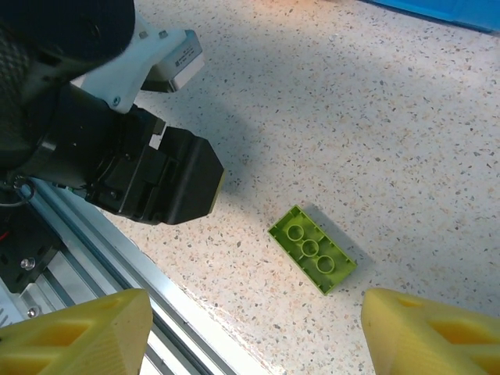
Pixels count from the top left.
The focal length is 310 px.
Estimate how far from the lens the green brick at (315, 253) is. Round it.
about 9 inches
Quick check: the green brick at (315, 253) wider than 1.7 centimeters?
yep
